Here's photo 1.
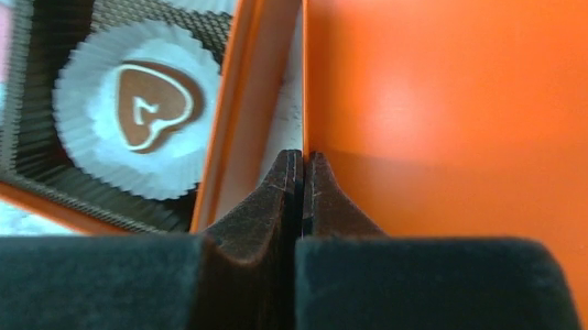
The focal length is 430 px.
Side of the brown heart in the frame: left.
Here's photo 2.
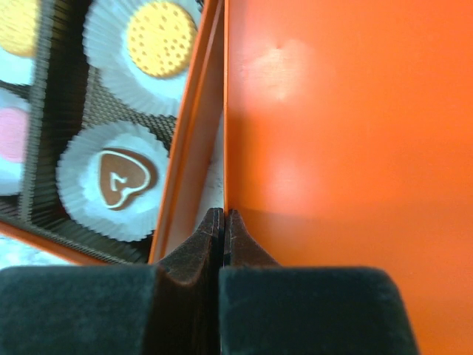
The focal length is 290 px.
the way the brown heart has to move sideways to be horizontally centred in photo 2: right.
